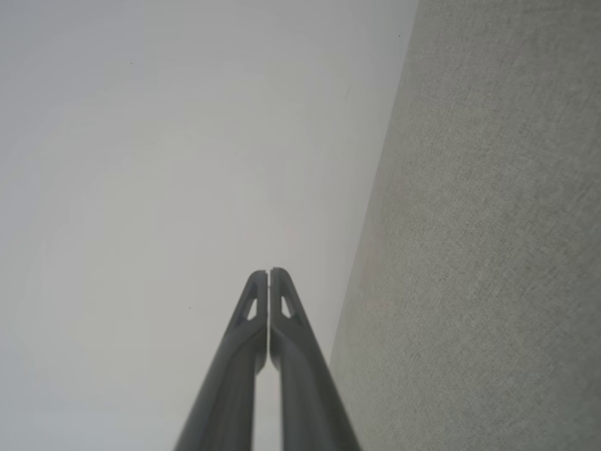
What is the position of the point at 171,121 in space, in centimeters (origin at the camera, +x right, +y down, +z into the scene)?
(-20.1, -16.2, 46.1)

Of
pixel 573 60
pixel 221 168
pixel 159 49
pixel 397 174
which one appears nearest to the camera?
pixel 573 60

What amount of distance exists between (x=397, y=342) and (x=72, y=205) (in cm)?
52.6

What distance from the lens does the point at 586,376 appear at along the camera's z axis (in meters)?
0.139

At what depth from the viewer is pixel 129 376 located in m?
0.644

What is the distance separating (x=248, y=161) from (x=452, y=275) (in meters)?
0.368

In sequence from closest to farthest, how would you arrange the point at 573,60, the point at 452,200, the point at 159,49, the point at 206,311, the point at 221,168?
the point at 573,60 → the point at 452,200 → the point at 159,49 → the point at 221,168 → the point at 206,311

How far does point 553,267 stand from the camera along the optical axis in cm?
15.5

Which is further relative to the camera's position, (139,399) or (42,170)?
(139,399)

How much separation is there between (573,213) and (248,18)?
0.449 meters

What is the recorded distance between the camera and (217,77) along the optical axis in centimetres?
45.0

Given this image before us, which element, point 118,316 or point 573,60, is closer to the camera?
point 573,60

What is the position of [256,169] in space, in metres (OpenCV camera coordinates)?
(-0.073, -0.094, 0.516)

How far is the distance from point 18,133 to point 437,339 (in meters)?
0.603

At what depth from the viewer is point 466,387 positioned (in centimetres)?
21.0

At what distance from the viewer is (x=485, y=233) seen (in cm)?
19.8

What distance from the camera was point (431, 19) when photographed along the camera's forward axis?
0.936ft

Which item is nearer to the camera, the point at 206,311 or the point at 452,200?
the point at 452,200

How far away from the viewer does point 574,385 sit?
0.144m

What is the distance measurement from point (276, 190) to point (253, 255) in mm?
136

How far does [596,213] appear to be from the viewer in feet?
0.450

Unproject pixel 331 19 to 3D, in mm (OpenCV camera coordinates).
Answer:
(45, -300, 452)

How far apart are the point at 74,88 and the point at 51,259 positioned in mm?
305
